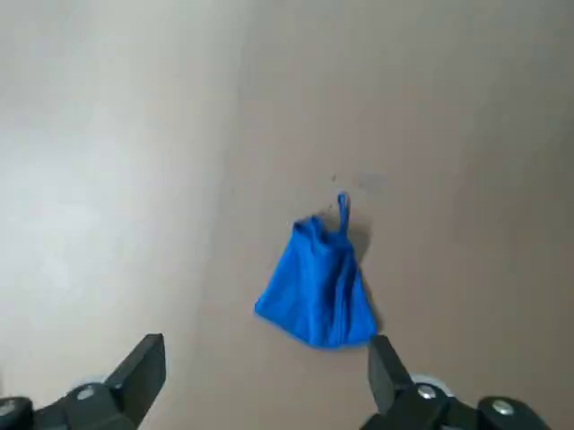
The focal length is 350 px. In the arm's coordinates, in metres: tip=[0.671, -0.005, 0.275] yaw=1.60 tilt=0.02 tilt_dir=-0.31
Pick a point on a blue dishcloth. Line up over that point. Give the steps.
Blue dishcloth: at (314, 297)
Spot straight below the gripper: (283, 231)
Gap right in the picture: about 0.038 m
Gap up in the picture: about -0.081 m
Picture right, in the arm's axes = (cos(yaw), sin(yaw)) = (cos(1.60), sin(1.60)) = (-0.029, 1.000)
Picture up, in the arm's axes = (-sin(yaw), cos(yaw)) = (-1.000, -0.029)
Move = gap right * picture right + gap up * picture up = 0.038 * (-0.029, 1.000) + (-0.081) * (-1.000, -0.029) = (0.080, 0.040) m
New position = tip + move = (0.671, -0.005) + (0.080, 0.040) = (0.751, 0.035) m
Distance to move = sqrt(0.080^2 + 0.040^2) = 0.089 m
Already lined up (within 0.02 m)? 0.089 >= 0.02, so no
